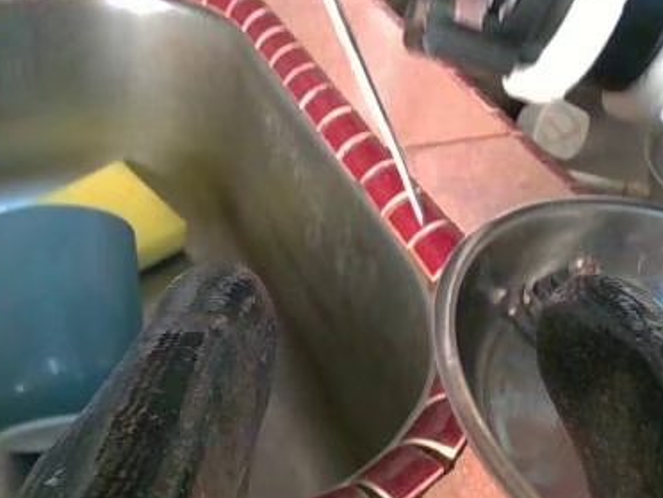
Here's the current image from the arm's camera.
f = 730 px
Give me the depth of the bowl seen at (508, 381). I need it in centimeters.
18.6
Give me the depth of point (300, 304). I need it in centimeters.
35.4
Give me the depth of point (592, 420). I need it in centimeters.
8.8
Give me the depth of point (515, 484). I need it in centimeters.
14.4
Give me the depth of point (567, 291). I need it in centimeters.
10.0
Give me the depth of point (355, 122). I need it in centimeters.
29.8
